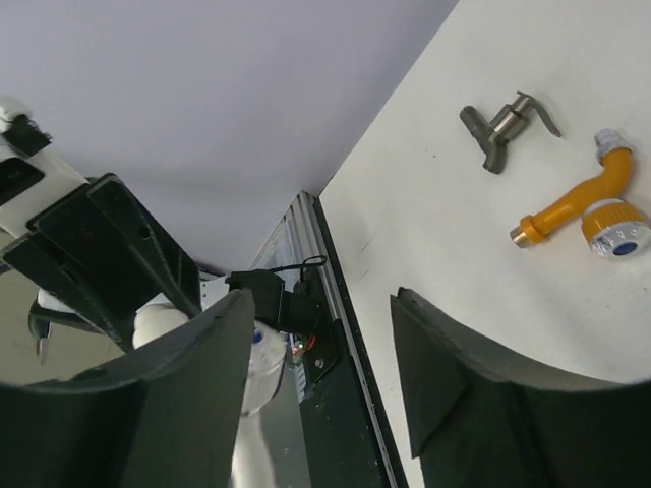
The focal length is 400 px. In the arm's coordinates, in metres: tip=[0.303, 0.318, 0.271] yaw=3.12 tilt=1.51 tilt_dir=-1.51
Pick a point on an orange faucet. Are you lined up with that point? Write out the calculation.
Orange faucet: at (615, 228)
Where the gripper would land if it went straight down: (629, 392)
Error right in the image: about 0.045 m, after correcting for the viewing angle (in raw pixels, the point is left of the landing spot)
Error up in the image: about 0.097 m
Image right, in the arm's axes = (cos(yaw), sin(yaw)) = (cos(3.12), sin(3.12)) = (-1.000, 0.022)
Image up, in the arm's axes = (-sin(yaw), cos(yaw)) = (-0.022, -1.000)
Move = error right * image right + error up * image up = 0.045 * (-1.000, 0.022) + 0.097 * (-0.022, -1.000) = (-0.047, -0.096) m
Target = tip + move = (0.303, 0.318) + (-0.047, -0.096) = (0.256, 0.222) m
Length of the move = sqrt((-0.047)^2 + (-0.096)^2) = 0.107 m
Lined up (within 0.02 m)? 0.107 >= 0.02, so no
